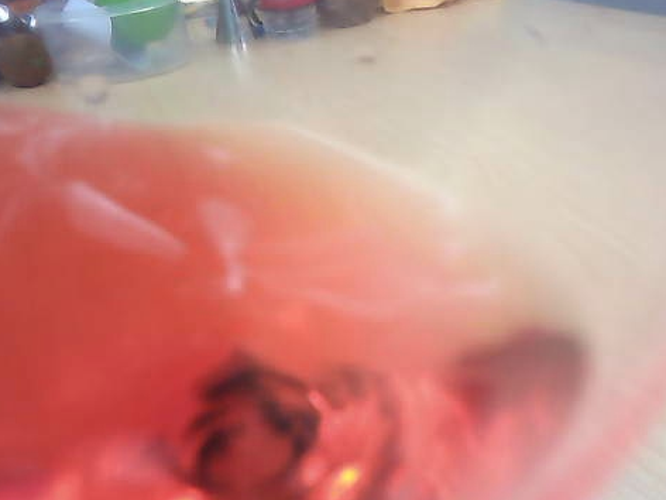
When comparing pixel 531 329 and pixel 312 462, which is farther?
pixel 531 329

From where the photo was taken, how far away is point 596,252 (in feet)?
1.016

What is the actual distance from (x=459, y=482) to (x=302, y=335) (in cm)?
9.4

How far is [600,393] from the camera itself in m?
0.227

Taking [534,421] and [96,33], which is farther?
[96,33]

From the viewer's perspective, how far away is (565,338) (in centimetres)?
25.7

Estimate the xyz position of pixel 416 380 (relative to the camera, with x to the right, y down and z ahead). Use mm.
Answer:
(32, 49, 242)

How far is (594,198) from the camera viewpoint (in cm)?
36.0

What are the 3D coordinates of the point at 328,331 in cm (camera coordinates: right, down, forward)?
(-0.2, 3.4, 27.1)

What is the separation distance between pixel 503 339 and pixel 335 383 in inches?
2.80

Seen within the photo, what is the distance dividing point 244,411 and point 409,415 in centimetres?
6.0

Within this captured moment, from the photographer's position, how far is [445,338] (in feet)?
0.861

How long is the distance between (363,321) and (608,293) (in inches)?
4.17

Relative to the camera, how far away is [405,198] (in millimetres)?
374

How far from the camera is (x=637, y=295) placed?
277 mm

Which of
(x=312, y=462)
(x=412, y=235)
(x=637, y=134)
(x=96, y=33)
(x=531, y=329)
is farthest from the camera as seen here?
(x=96, y=33)

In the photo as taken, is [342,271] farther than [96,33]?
No

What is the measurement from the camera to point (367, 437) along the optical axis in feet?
0.717

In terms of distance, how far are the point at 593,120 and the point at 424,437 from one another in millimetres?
331

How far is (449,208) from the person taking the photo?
35.9 centimetres

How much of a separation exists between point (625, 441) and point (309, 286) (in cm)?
14.9

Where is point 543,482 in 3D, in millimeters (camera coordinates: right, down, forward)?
(65, 71, 198)

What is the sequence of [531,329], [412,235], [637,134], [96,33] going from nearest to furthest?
[531,329] < [412,235] < [637,134] < [96,33]
